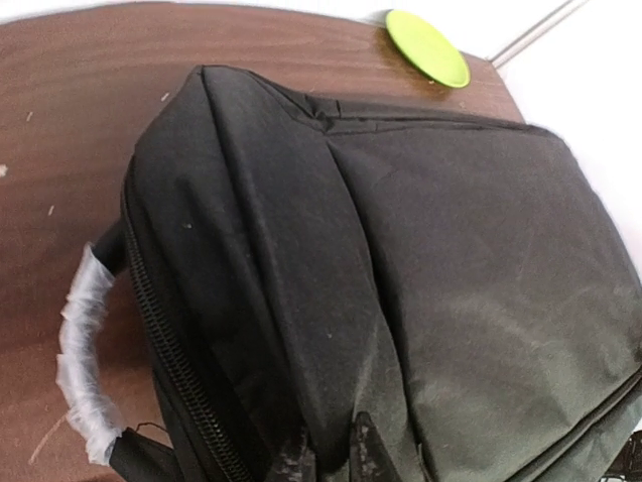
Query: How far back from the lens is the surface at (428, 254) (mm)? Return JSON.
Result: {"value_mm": 195}
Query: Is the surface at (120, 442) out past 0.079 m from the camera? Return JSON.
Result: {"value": true}
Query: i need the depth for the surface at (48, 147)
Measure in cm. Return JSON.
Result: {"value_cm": 18.2}
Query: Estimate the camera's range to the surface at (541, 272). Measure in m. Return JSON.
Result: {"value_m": 0.219}
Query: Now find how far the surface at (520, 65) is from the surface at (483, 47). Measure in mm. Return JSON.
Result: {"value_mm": 97}
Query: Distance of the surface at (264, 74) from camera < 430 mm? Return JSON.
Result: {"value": true}
